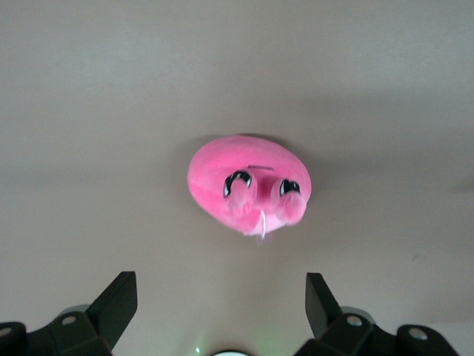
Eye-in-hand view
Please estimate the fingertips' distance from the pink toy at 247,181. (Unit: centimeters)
Around 18.6 cm.

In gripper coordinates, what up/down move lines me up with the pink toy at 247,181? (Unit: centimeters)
4.7 cm up.

